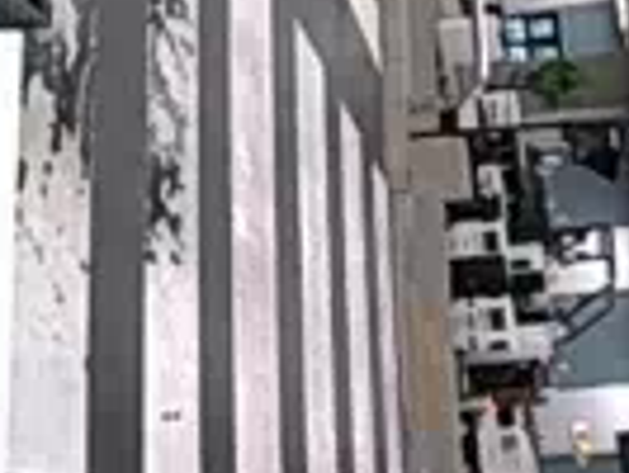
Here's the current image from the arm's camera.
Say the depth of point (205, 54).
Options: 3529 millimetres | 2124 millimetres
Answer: 3529 millimetres
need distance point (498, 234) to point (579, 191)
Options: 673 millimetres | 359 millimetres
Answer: 673 millimetres
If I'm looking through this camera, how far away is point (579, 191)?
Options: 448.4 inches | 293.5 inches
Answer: 293.5 inches
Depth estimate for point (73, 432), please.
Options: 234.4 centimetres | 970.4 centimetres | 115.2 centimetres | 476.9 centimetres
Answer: 234.4 centimetres
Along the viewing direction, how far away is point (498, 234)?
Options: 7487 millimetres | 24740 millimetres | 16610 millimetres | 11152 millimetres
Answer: 7487 millimetres
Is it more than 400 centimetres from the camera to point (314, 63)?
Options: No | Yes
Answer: Yes
